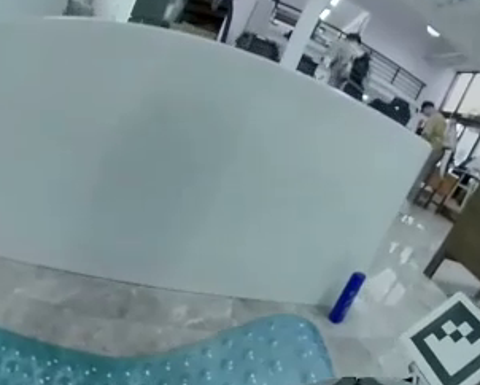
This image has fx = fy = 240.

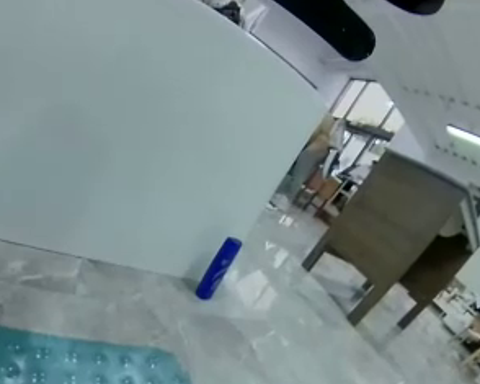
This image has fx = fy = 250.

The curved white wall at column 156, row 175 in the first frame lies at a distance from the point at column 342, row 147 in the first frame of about 388 mm.
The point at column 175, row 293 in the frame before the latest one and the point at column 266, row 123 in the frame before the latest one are 458 mm apart.
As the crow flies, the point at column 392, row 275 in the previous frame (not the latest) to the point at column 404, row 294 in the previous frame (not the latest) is 142 mm.
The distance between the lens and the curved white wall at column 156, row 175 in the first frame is 536 mm.
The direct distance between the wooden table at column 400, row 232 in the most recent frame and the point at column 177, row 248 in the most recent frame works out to 891 mm.
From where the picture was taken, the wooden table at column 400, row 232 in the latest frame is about 921 mm away.
